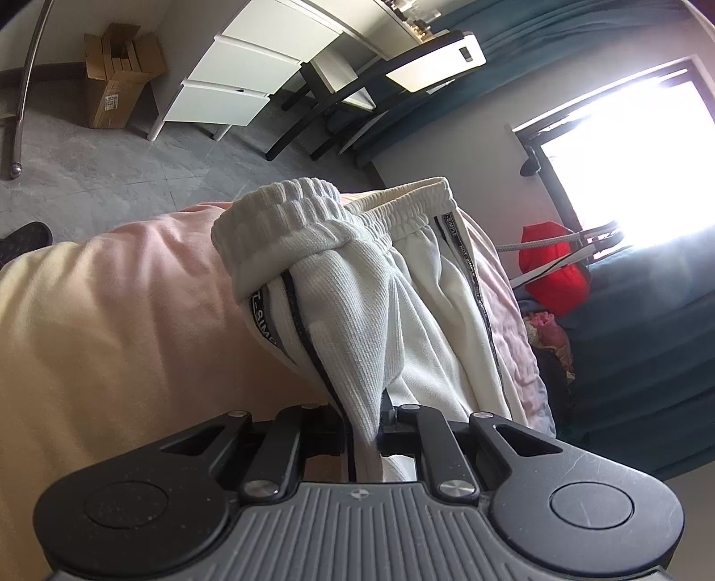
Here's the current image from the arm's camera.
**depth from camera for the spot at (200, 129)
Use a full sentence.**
In this image, the depth of the spot at (200, 129) is roughly 99.1 cm.

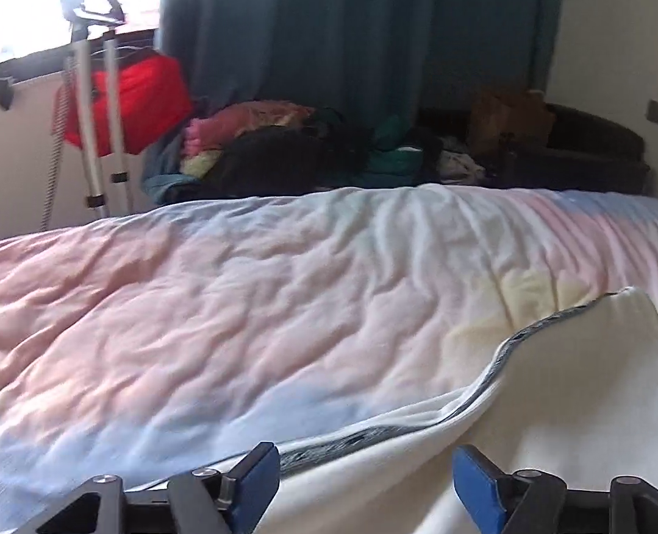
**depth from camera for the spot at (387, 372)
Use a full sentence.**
In this image, the depth of the spot at (387, 372) is roughly 33.4 cm.

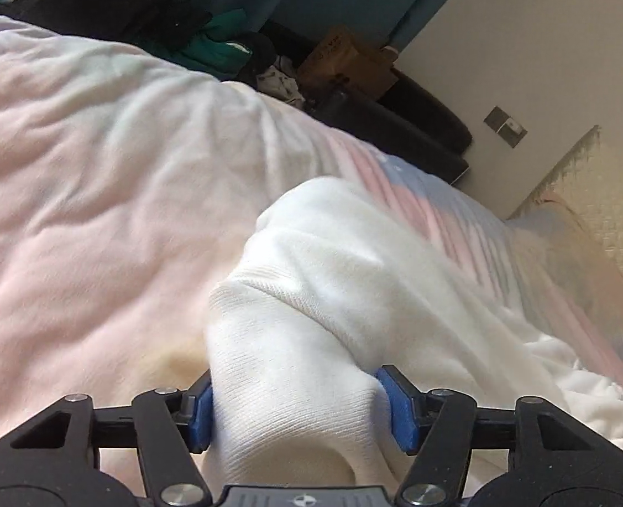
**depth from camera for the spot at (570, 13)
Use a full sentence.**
In this image, the depth of the spot at (570, 13) is roughly 108.0 cm.

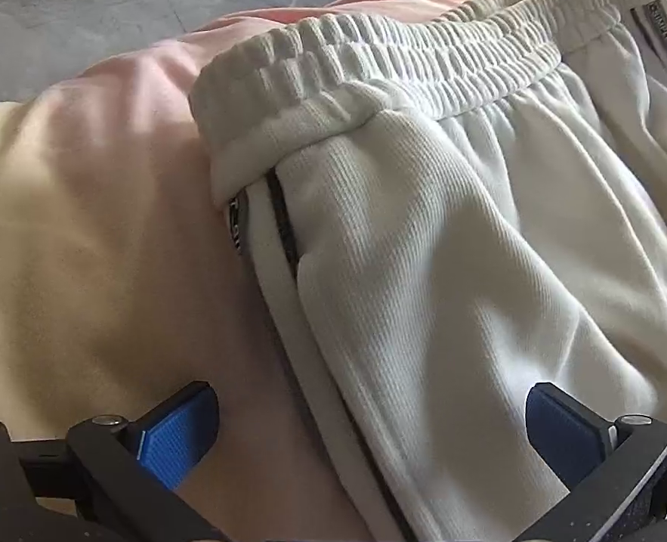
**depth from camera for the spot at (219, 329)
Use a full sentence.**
In this image, the depth of the spot at (219, 329) is roughly 16.5 cm.

